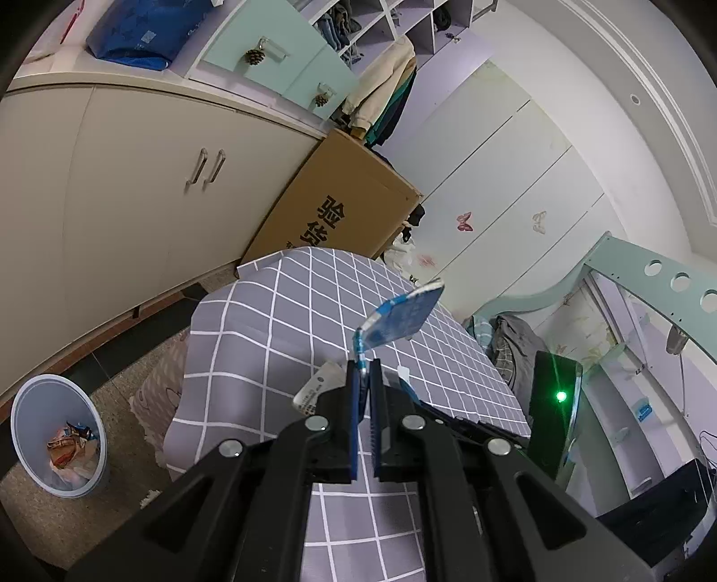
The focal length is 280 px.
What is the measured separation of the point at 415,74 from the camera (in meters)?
1.112

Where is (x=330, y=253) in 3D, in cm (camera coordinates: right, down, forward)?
(-4.3, -6.6, 38.4)

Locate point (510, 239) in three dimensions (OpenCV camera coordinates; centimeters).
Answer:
(96.3, -38.7, 156.0)

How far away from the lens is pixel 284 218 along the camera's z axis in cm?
110.3

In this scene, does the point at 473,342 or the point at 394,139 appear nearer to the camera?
the point at 473,342

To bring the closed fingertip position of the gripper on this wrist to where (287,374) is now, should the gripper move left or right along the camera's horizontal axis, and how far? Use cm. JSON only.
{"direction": "left", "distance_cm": 5.3}

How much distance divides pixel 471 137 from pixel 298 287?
166.2 centimetres

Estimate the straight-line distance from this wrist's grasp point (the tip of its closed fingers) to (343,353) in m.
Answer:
0.122

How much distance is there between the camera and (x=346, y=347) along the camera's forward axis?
26.0 cm

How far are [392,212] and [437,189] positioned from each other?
74.7 cm

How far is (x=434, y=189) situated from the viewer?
157.0cm

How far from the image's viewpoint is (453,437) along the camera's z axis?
69mm

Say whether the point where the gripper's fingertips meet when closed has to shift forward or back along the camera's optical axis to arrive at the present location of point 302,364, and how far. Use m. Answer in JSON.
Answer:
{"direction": "forward", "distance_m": 0.076}

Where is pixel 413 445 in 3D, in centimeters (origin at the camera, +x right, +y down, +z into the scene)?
(1.5, 4.2, 7.1)

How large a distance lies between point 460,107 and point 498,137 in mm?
303

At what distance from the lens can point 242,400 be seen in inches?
5.94

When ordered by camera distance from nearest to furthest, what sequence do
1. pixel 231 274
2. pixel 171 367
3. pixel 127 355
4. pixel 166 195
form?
1. pixel 171 367
2. pixel 166 195
3. pixel 127 355
4. pixel 231 274

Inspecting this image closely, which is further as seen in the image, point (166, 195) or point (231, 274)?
point (231, 274)

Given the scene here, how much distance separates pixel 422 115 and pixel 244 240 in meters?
1.237

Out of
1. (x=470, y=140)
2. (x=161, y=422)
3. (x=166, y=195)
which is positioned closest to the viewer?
(x=161, y=422)

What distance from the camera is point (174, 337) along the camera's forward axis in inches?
32.38

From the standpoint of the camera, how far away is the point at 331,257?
1.241 feet

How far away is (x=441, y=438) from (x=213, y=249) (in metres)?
1.091

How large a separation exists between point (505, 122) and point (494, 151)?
0.231 meters

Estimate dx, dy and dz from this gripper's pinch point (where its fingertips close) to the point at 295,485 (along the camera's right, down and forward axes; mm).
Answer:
(-15, 8, -78)

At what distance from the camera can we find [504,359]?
1.263 metres

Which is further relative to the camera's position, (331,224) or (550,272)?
(550,272)
